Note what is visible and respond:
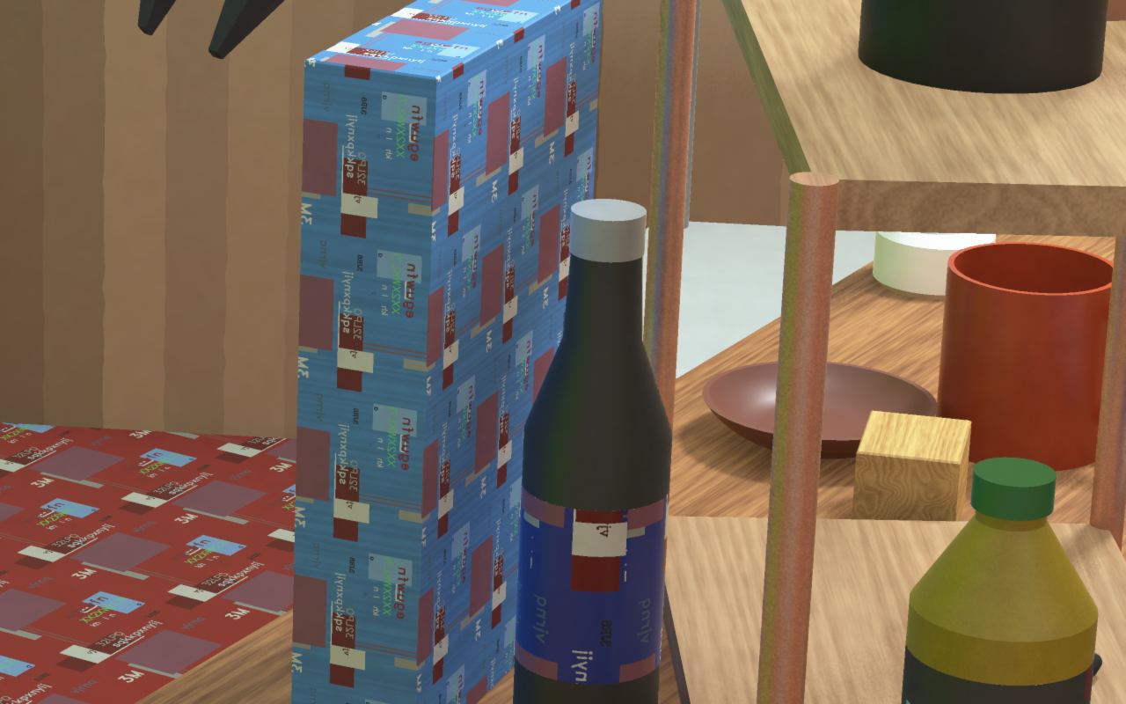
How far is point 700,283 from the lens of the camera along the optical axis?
10.996ft

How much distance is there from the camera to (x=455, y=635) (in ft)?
5.280

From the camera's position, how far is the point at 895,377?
6.572ft

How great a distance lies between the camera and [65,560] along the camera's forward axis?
3911mm

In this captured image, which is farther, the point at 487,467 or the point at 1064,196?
the point at 487,467

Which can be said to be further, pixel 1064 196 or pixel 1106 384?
pixel 1106 384

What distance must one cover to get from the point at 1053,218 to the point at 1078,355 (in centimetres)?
67.0

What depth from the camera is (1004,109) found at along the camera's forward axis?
4.420 feet

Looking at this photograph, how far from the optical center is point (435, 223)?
151.6cm

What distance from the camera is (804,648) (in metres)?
1.305

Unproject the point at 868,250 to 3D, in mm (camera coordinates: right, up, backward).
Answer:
(272, 90, -3463)

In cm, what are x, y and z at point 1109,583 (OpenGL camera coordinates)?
(24.7, -10.5, -176.0)

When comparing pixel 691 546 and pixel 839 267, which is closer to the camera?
pixel 691 546

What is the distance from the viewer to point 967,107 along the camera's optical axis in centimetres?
134.7

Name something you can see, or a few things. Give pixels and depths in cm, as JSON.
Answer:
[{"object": "bottle", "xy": [595, 486], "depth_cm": 154.6}]

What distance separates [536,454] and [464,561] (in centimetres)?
7.4

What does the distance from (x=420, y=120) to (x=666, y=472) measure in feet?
0.587

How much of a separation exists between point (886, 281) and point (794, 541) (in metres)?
0.929
